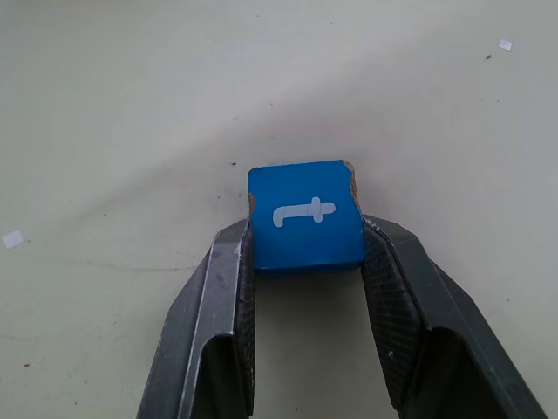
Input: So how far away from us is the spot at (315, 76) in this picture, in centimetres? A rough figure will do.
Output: Around 14 cm.
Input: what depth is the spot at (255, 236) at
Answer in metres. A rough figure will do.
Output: The depth is 0.09 m.
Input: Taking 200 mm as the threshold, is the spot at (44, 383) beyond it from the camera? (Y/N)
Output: N
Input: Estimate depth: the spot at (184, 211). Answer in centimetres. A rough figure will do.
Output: About 12 cm.
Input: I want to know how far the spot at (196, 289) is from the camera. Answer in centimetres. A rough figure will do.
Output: The camera is 7 cm from the spot at (196, 289).
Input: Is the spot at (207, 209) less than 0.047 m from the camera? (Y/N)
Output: N
